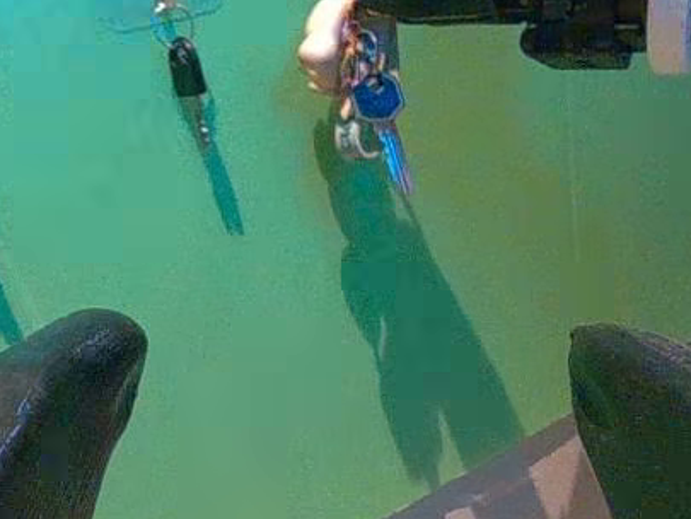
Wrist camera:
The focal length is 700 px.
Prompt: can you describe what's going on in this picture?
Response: two dark gripper fingertips reach in from the lower corners toward a green surface. near the top, a bunch of keys hangs in the middle and another small dark item on a ring hangs to the left. strong light casts long shadows down the surface.

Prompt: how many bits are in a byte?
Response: eight bits

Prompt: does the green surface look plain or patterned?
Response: it looks plain, with no printed pattern, just shadows and uneven green tones.

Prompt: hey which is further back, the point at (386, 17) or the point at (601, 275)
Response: The point at (601, 275).

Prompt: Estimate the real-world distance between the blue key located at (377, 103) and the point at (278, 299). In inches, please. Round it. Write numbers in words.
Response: Four inches.

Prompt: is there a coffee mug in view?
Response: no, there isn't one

